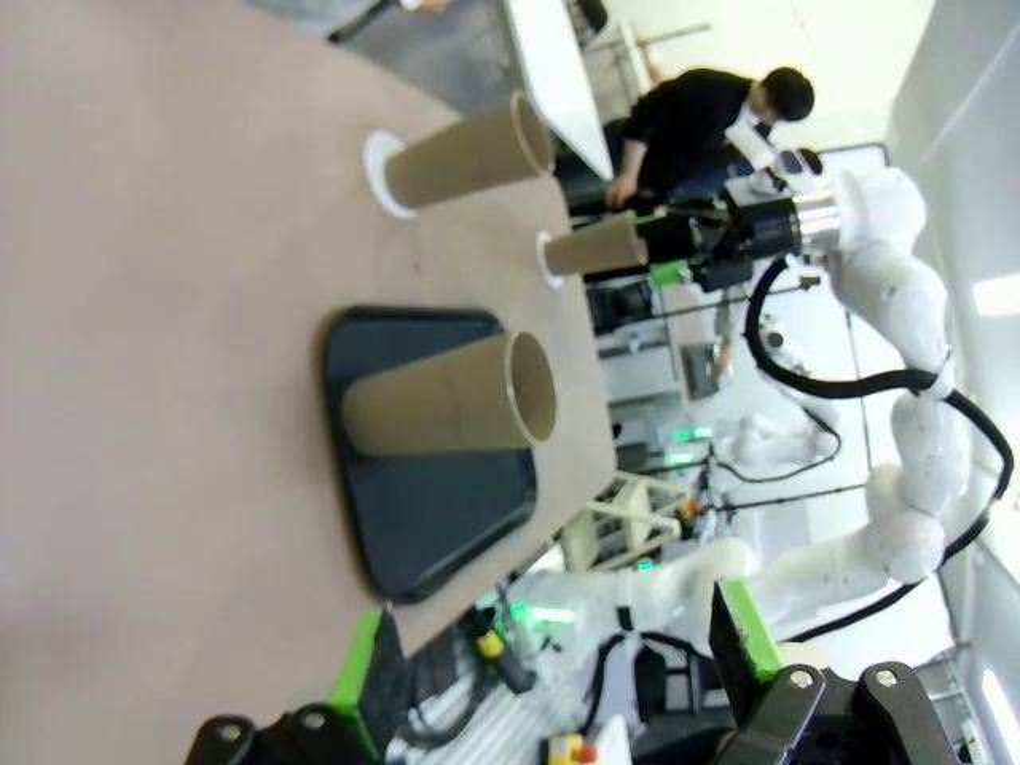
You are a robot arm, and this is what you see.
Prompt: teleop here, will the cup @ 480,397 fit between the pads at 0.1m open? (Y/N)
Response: Y

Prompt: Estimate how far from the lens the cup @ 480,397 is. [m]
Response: Approx. 0.39m

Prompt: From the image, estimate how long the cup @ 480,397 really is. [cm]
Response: Approx. 17cm

